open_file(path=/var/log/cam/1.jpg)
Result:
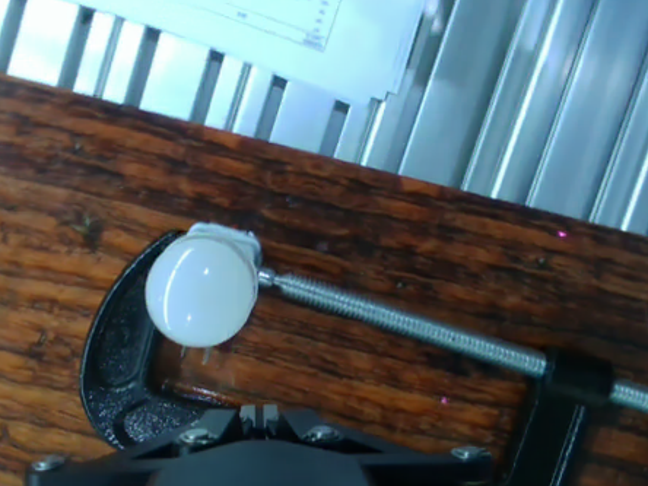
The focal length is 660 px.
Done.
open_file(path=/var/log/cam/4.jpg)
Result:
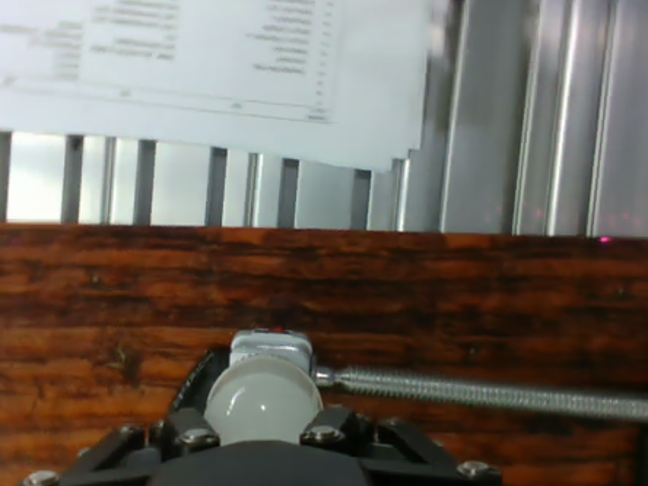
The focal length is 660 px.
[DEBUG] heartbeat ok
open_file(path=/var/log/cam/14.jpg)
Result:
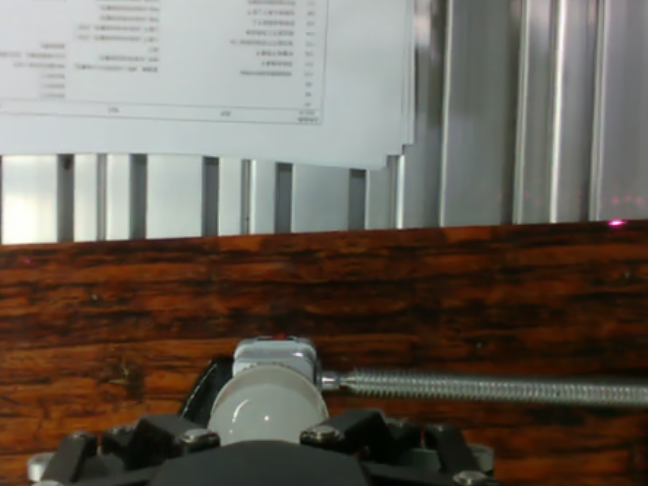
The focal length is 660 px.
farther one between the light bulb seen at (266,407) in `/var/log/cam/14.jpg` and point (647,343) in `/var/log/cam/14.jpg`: point (647,343) in `/var/log/cam/14.jpg`
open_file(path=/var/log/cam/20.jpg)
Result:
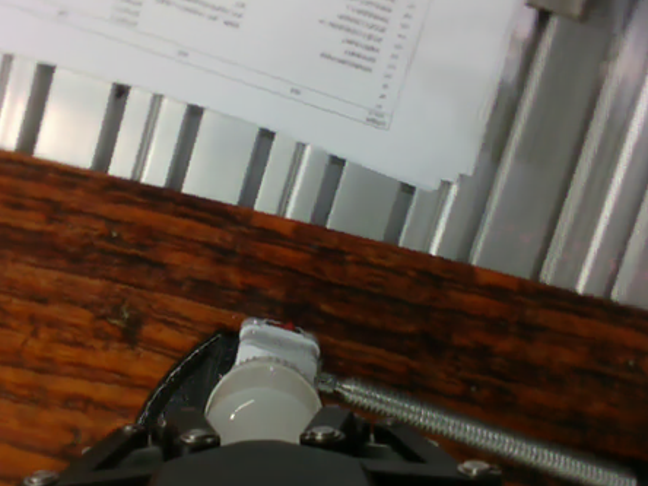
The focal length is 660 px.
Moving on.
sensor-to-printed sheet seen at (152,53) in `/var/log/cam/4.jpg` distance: 34.8 centimeters
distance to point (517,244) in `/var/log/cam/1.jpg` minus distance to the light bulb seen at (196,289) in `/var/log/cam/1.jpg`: 12.5 centimeters
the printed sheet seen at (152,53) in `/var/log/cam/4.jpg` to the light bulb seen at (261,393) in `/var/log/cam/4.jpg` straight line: 20.1 centimeters
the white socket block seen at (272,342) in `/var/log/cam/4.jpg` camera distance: 33.5 centimeters
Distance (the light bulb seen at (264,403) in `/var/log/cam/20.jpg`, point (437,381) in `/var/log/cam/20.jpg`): 15.1 centimeters
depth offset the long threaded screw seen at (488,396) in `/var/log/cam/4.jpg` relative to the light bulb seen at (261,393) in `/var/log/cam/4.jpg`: 10.3 centimeters
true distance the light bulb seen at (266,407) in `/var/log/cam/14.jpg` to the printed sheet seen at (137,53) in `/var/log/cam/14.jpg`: 21.6 centimeters
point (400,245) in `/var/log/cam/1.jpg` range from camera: 39.8 centimeters
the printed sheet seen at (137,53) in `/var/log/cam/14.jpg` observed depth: 34.4 centimeters
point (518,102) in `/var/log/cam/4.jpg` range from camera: 36.1 centimeters
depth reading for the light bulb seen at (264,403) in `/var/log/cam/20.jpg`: 23.4 centimeters
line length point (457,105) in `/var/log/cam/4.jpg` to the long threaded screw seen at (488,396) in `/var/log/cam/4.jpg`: 15.3 centimeters
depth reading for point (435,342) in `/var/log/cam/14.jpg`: 35.9 centimeters
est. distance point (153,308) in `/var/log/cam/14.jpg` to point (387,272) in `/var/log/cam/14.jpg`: 12.8 centimeters
